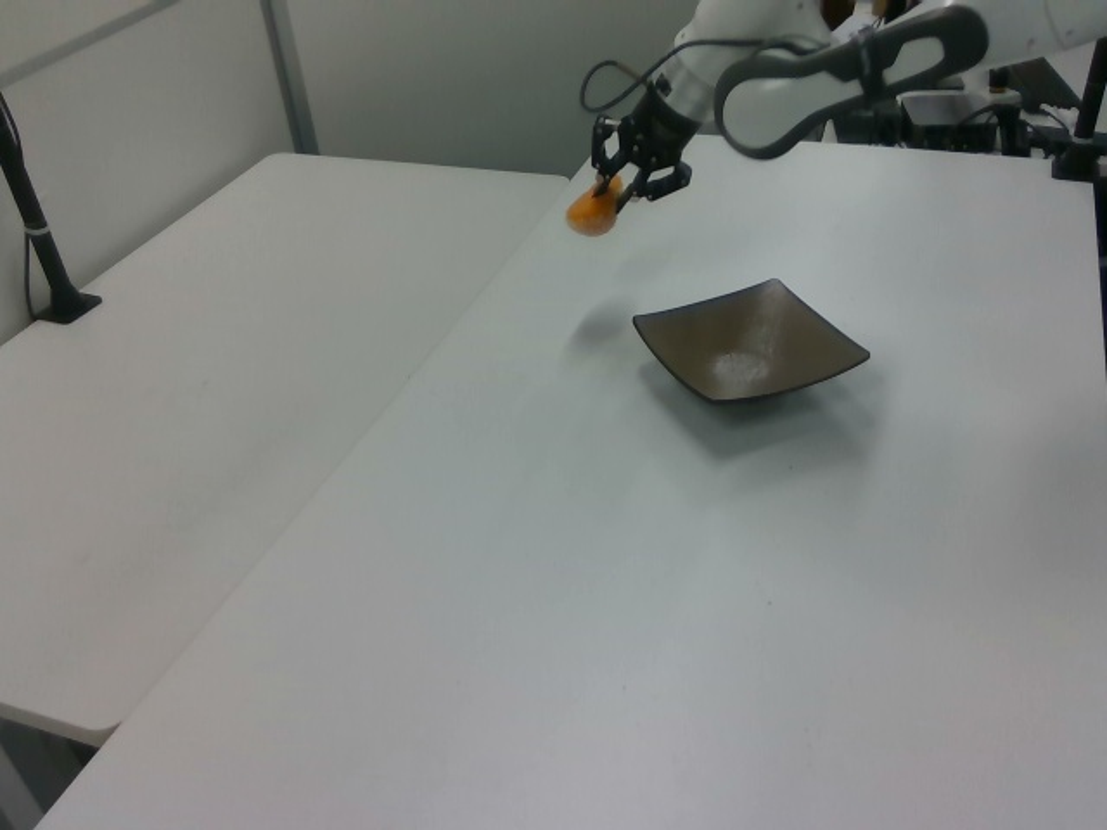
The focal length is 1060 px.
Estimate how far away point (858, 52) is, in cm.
96.7
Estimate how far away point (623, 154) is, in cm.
124.9
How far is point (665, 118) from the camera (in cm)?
118.0
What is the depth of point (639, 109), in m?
1.204
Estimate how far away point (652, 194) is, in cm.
128.6
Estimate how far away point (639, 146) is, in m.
1.232
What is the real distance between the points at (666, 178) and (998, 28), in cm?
43.6
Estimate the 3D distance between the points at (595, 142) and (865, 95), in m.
0.360
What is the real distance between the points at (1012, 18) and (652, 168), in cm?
43.8
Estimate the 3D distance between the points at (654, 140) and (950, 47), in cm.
35.7
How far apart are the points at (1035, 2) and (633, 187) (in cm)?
49.7
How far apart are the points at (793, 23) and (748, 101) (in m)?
0.120
